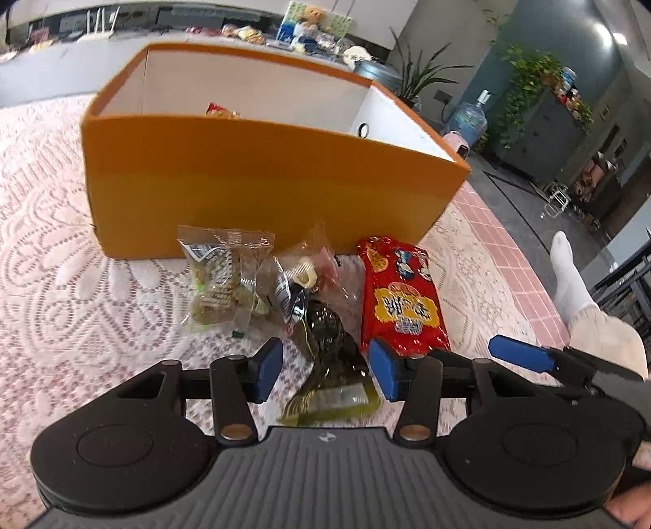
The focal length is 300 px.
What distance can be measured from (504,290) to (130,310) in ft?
1.351

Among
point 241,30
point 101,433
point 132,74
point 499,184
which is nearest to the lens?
point 101,433

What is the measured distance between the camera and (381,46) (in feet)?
5.152

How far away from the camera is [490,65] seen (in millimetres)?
1739

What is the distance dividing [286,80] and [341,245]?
22.2 cm

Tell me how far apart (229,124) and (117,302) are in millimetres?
139

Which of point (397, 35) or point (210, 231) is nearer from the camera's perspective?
point (210, 231)

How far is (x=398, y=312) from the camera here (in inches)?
8.83

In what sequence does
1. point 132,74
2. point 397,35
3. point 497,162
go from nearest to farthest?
1. point 132,74
2. point 397,35
3. point 497,162

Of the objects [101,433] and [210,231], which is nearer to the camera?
[101,433]

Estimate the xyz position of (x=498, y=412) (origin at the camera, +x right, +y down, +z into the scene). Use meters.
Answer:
(0.042, 0.034, 0.061)

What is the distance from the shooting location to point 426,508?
0.137ft

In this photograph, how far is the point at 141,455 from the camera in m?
0.046

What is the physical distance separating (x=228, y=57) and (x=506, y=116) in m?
2.707

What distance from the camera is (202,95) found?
11.42 inches

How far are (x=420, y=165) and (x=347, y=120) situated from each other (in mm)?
220

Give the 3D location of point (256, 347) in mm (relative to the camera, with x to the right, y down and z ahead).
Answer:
(-47, 49, 192)

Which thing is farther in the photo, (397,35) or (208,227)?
(397,35)

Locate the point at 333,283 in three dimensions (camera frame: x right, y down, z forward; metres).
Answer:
(0.004, 0.007, 0.210)

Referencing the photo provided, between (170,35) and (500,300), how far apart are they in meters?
1.762

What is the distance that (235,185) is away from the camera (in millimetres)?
178

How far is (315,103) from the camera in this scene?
351 millimetres

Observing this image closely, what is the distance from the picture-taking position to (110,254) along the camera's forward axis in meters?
0.183
